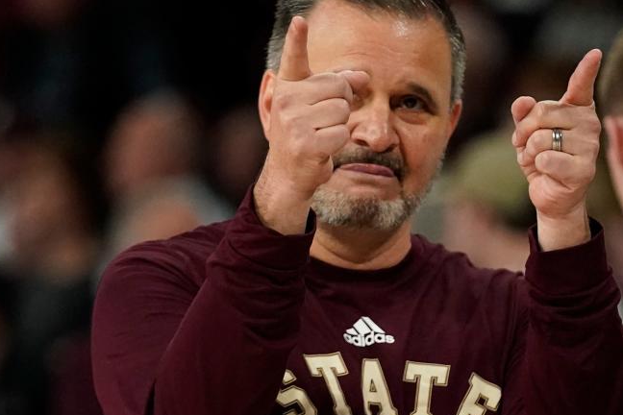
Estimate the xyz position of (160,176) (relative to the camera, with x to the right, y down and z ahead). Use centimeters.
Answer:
(-68, -14, 1446)

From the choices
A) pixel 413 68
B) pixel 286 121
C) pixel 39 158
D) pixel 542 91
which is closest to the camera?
pixel 286 121

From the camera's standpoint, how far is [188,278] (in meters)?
5.29

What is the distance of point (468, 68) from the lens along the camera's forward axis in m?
13.6

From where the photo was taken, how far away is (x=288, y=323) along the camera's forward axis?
4.70m

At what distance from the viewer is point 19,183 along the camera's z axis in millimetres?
15149

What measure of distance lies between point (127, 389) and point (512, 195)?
4.41 meters

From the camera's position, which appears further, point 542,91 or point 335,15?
point 542,91

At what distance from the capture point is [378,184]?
540cm

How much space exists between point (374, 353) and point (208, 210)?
8.11 m

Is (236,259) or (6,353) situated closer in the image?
(236,259)

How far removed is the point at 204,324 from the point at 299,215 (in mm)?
212

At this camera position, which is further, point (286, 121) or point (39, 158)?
point (39, 158)

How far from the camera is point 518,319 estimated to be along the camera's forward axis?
5608 mm

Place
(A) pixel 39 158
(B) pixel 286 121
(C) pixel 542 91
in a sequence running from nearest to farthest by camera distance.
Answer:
(B) pixel 286 121, (C) pixel 542 91, (A) pixel 39 158

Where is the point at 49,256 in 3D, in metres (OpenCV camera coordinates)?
(-1.13, 0.21, 13.83)

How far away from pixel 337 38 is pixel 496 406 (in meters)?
0.68

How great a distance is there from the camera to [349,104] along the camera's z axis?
15.5 feet

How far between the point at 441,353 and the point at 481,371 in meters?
0.07

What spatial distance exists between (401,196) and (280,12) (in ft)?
1.56

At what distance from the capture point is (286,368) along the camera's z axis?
509 centimetres

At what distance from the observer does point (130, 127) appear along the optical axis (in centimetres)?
1494

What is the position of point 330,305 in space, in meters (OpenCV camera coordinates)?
(0.03, 0.17, 5.51)
